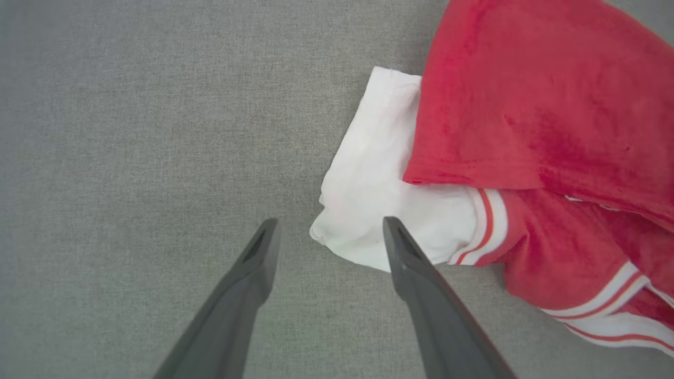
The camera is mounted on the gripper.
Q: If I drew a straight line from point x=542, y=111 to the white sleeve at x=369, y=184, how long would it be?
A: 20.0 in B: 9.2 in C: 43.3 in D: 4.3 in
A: D: 4.3 in
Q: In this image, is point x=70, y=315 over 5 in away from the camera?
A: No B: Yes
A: B: Yes
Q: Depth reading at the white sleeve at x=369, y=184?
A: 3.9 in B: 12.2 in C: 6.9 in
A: C: 6.9 in
